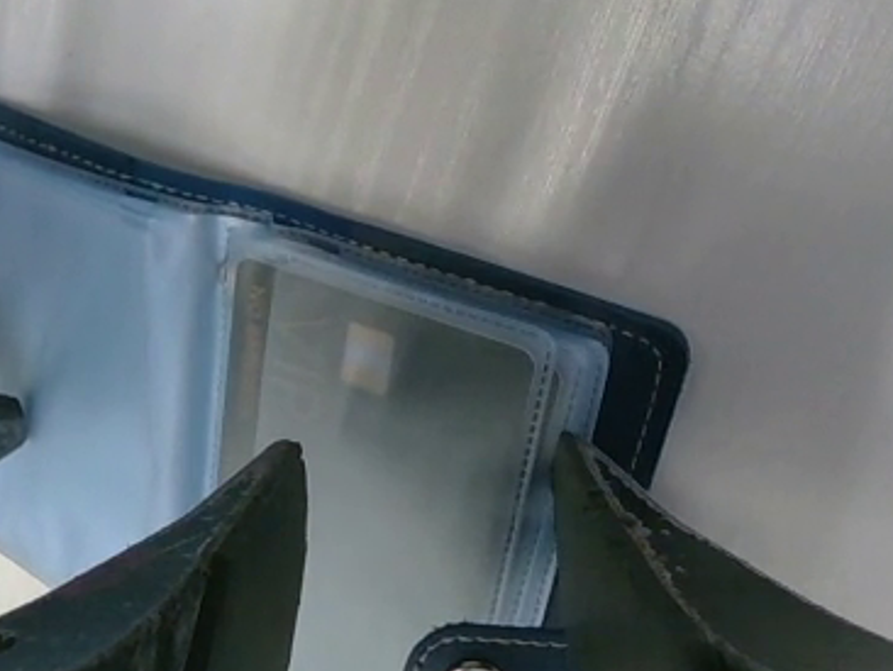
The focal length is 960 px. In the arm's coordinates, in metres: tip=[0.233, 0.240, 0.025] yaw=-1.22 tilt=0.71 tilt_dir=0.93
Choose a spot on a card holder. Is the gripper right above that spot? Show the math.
Card holder: at (176, 320)
Going straight down, the gripper lands at: (453, 441)
Error right in the image ≈ -0.055 m
Error up in the image ≈ 0.014 m
Image right, in the arm's axes = (cos(yaw), sin(yaw)) = (cos(-1.22), sin(-1.22)) = (0.344, -0.939)
Image up, in the arm's axes = (-sin(yaw), cos(yaw)) = (0.939, 0.344)
Move = error right × image right + error up × image up = -0.055 × (0.344, -0.939) + 0.014 × (0.939, 0.344) = (-0.006, 0.056) m
Target = tip + move = (0.233, 0.240) + (-0.006, 0.056) = (0.227, 0.296) m
Distance to move = √((-0.006)² + 0.056²) = 0.056 m
Lined up (within 0.02 m)? 0.056 ≥ 0.02, so no
